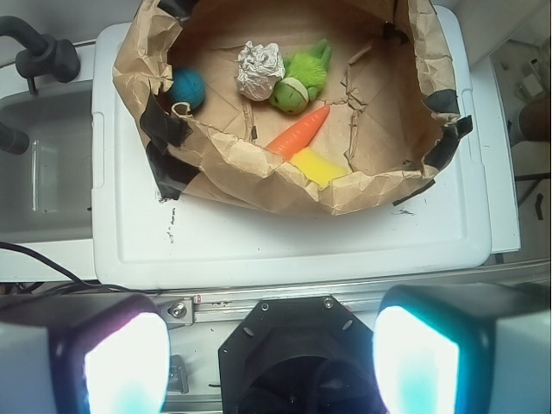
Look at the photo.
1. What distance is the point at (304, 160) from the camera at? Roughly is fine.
28 cm
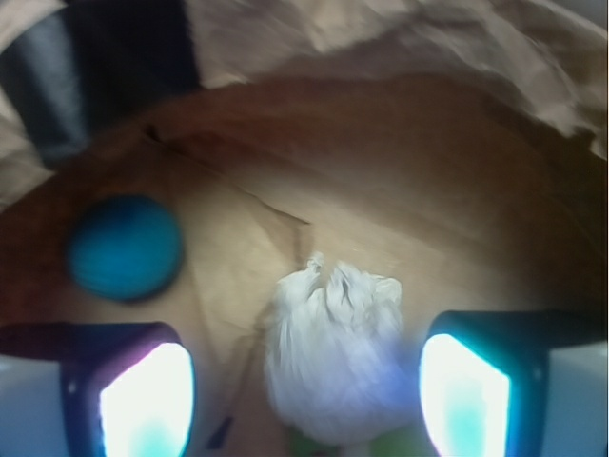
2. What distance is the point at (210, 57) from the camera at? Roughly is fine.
6 cm
